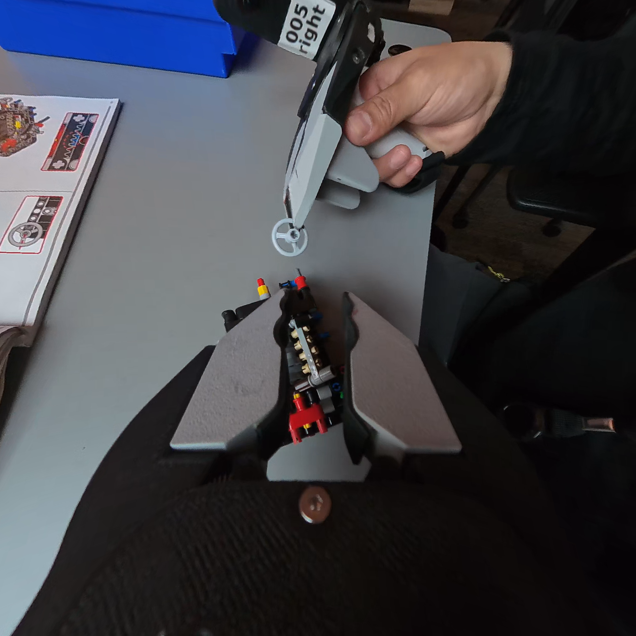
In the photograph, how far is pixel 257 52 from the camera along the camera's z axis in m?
0.336

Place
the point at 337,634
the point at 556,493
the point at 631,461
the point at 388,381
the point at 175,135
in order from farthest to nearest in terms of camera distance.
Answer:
the point at 175,135, the point at 556,493, the point at 631,461, the point at 388,381, the point at 337,634

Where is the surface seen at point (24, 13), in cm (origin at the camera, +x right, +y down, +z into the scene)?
(-30.4, -31.5, 27.6)

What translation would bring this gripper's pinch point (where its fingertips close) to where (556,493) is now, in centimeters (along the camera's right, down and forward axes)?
(15.2, 12.7, 1.8)

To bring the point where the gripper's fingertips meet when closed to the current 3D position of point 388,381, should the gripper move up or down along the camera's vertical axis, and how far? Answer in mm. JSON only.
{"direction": "down", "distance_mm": 34}

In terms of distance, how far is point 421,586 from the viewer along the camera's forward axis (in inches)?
1.60

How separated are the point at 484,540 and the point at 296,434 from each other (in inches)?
4.76

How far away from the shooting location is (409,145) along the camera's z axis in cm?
21.4

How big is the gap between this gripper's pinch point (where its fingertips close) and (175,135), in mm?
258

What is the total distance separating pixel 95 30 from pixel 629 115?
1.670 ft

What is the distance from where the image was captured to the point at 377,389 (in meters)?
0.078

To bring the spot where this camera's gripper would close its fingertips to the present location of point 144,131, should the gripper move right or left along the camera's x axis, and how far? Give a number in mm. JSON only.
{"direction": "left", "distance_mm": 179}

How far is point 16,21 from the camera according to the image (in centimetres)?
28.2

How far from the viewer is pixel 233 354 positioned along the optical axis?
9.0 cm

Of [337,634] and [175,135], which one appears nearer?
[337,634]

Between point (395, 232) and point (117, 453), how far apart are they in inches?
9.49

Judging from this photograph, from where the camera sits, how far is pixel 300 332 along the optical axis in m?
0.168

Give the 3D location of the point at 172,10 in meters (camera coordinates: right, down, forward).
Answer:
(-0.141, -0.298, 0.259)

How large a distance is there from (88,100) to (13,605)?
41.4 centimetres

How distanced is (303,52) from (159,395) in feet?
0.886

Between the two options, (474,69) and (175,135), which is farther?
(175,135)

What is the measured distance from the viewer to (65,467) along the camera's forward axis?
0.164m

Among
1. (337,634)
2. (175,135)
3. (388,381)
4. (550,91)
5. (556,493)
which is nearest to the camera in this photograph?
(337,634)

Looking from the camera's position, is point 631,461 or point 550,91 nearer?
point 631,461

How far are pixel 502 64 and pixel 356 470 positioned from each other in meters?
0.301

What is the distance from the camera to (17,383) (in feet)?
0.593

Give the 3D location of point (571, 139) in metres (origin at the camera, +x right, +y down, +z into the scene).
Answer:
(0.219, -0.153, 0.230)
